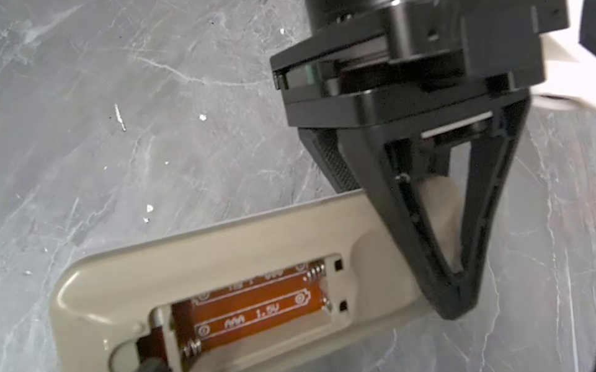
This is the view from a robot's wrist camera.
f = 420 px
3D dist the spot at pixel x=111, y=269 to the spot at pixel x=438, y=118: 9.6 centimeters
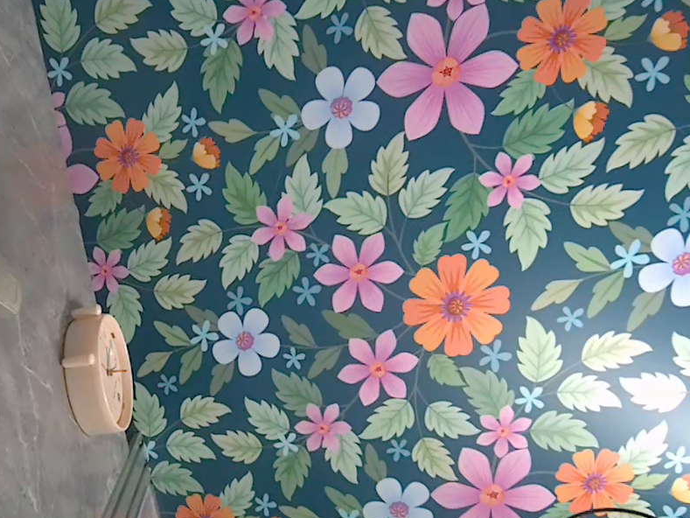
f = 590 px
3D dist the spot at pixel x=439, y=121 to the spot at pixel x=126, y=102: 37.8 centimeters
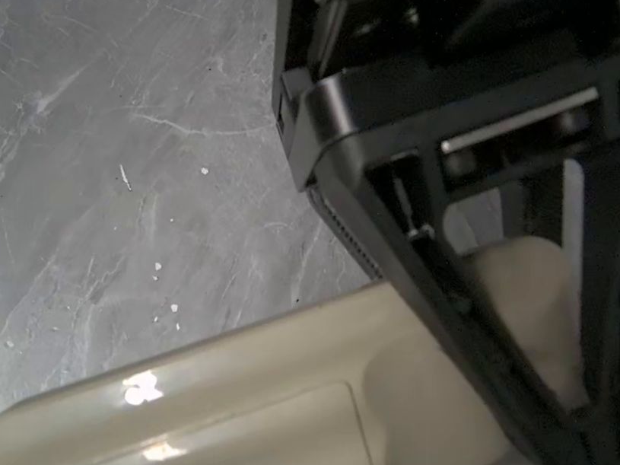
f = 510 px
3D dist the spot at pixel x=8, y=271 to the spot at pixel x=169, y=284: 9.3 centimeters
